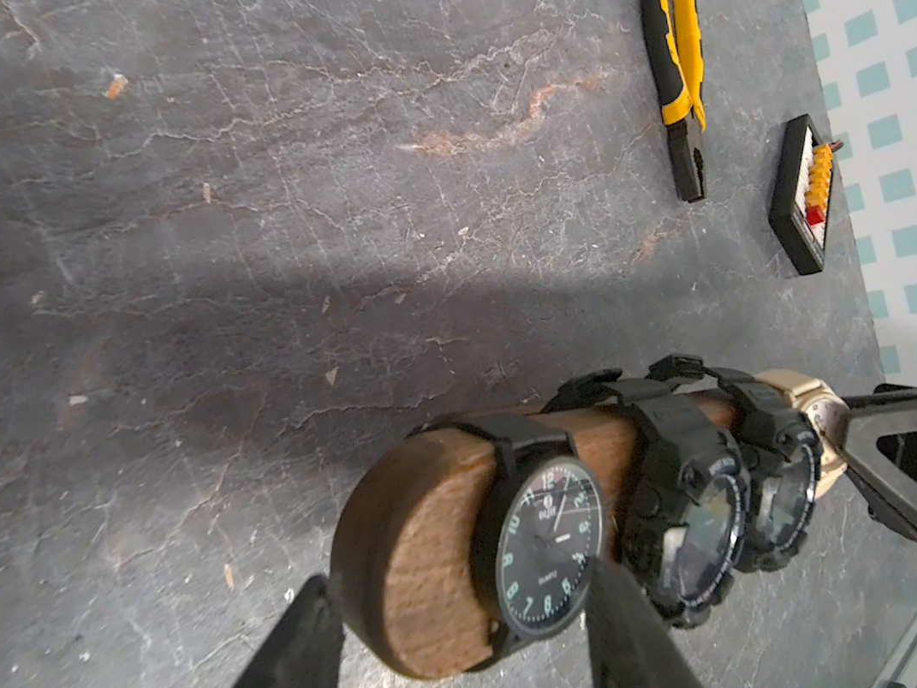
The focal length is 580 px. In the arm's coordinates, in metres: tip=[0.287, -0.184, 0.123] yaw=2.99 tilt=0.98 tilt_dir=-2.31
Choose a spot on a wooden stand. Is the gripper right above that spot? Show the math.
Wooden stand: at (401, 575)
Where the gripper would land: (373, 580)
Gap right in the image ≈ 0.006 m
Gap up in the image ≈ 0.001 m
Image right, in the arm's axes = (cos(yaw), sin(yaw)) = (cos(2.99), sin(2.99)) = (-0.989, 0.151)
Image up, in the arm's axes = (-sin(yaw), cos(yaw)) = (-0.151, -0.989)
Move = gap right × image right + gap up × image up = 0.006 × (-0.989, 0.151) + 0.001 × (-0.151, -0.989) = (-0.006, 0.000) m
Goal = tip + move = (0.287, -0.184) + (-0.006, 0.000) = (0.281, -0.184) m
Distance to move = √((-0.006)² + 0.000²) = 0.006 m
Lined up (within 0.02 m)? 0.006 < 0.02, so yes
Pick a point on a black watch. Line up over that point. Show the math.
Black watch: at (538, 535)
Where the gripper would land: (373, 580)
Gap right in the image ≈ 0.040 m
Gap up in the image ≈ 0.006 m
Image right, in the arm's axes = (cos(yaw), sin(yaw)) = (cos(2.99), sin(2.99)) = (-0.989, 0.151)
Image up, in the arm's axes = (-sin(yaw), cos(yaw)) = (-0.151, -0.989)
Move = gap right × image right + gap up × image up = 0.040 × (-0.989, 0.151) + 0.006 × (-0.151, -0.989) = (-0.040, 0.000) m
Goal = tip + move = (0.287, -0.184) + (-0.040, 0.000) = (0.247, -0.184) m
Distance to move = √((-0.040)² + 0.000²) = 0.040 m
Lined up before the move (within 0.02 m)? 0.040 ≥ 0.02, so no
